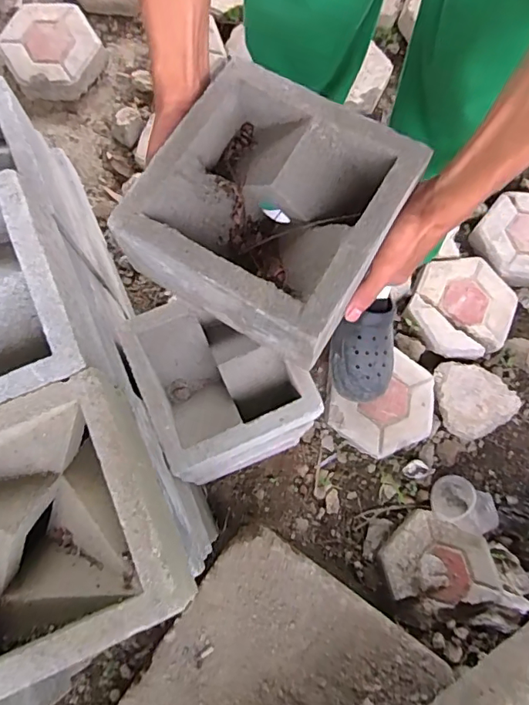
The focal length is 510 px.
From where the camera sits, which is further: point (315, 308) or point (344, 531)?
point (344, 531)

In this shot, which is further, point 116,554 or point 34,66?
point 34,66

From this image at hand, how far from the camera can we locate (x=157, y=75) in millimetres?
435

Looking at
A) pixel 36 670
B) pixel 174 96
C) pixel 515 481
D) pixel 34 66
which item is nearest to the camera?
pixel 36 670

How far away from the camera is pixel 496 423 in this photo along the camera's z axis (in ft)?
3.103

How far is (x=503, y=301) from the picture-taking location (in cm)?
101.9

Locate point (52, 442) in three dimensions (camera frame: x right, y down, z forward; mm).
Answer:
(-175, 74, 419)

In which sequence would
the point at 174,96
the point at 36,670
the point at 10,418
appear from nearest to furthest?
the point at 36,670, the point at 10,418, the point at 174,96

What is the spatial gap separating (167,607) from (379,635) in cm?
58.0

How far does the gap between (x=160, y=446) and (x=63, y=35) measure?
987mm

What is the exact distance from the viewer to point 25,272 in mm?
431

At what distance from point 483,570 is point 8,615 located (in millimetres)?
807

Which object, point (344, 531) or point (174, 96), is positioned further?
point (344, 531)

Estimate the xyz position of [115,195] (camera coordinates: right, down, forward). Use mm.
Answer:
(-317, -333, 1080)

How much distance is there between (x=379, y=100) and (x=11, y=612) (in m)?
1.169

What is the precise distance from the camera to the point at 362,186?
46.1 centimetres

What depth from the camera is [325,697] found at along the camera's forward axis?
2.542 ft

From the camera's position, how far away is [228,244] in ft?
1.502

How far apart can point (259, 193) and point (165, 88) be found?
0.398ft

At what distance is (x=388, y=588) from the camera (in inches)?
35.76

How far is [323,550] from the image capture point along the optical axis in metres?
0.932

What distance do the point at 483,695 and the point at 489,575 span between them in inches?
10.03

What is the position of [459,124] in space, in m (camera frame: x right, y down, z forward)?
(0.210, -0.245, 0.546)
